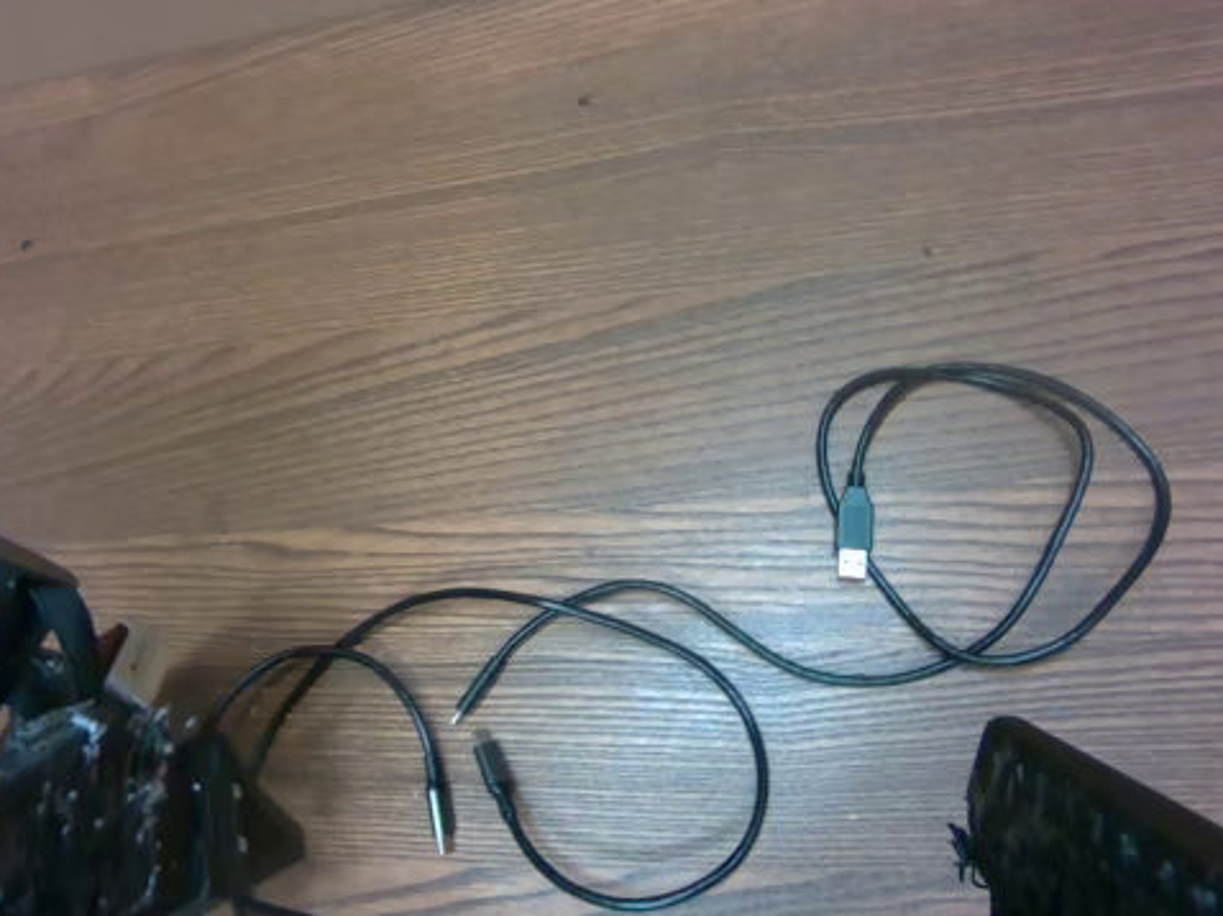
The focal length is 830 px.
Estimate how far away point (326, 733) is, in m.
0.409
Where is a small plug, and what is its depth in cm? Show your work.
Location: (853, 520)
Edge pixels: (855, 487), (855, 579)
Size in pixels = 579 − 487 = 92 px
True size ≈ 4.2 cm
Depth = focal length × true size ÷ size in pixels = 830 × 4.2 ÷ 92 = 37.9 cm
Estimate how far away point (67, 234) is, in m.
0.571
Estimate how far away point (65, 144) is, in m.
0.605
